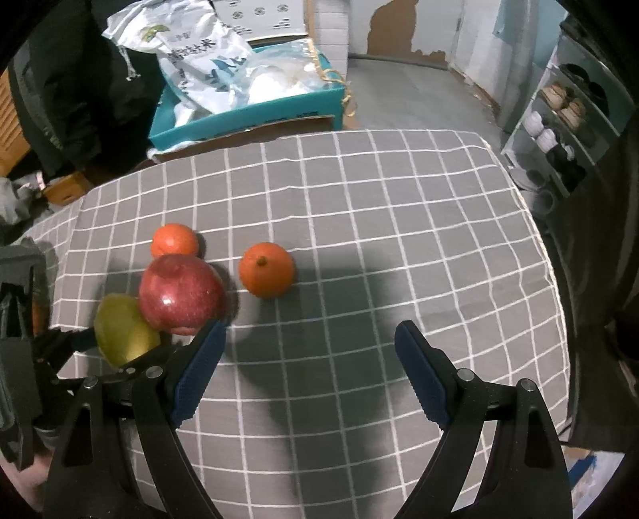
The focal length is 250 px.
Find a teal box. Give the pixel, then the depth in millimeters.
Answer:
(248, 114), 340 millimeters

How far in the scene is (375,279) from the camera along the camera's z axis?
0.211 m

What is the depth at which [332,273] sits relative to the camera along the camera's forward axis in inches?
8.51

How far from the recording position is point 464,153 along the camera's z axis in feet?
0.769

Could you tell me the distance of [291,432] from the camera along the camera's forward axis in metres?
0.159

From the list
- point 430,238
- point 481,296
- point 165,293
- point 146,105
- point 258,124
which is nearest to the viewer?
point 165,293

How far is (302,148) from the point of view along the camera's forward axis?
0.245m

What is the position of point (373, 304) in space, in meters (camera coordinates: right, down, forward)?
(0.055, 0.040, 0.203)

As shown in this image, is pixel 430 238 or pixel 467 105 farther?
pixel 467 105

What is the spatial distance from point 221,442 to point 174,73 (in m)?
0.544

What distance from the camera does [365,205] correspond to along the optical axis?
0.236m

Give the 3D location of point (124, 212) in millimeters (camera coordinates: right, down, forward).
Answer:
(-228, -56, 239)

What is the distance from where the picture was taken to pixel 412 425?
0.153 metres

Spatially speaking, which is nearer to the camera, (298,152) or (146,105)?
(298,152)

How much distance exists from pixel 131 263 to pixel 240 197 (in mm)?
144

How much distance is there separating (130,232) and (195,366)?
23.8 cm

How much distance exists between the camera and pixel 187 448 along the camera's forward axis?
0.146 m

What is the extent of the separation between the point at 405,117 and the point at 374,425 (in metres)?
1.046
